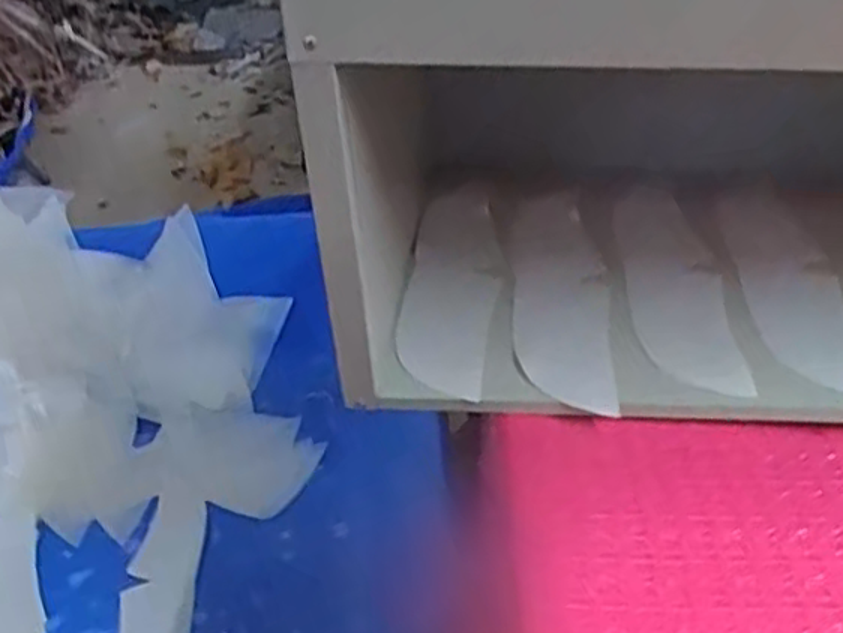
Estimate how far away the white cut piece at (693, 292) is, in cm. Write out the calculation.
Edge pixels: (641, 186), (704, 388)
True span ≈ 14.2 cm
Span in pixels = √((704 − 641)² + (388 − 186)²) = 212 px
Focal length ≈ 880 px
Depth = focal length × true span ÷ span in pixels = 880 × 14.2 ÷ 212 = 58.9 cm
